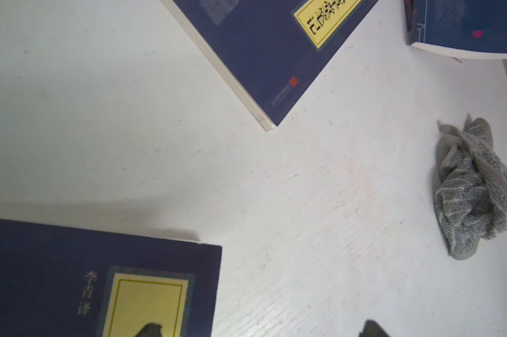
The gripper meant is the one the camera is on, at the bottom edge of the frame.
Question: How far apart are the fingertips and the blue book @ (x=480, y=12) in cm?
Answer: 39.7 cm

Question: How far across, left or right, is the grey cloth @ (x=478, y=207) from the jaws in cm?
Answer: right: 21.8 cm

Question: Is the gripper going to be short of the grey cloth even after moving 10 cm in the direction it points?
Answer: yes

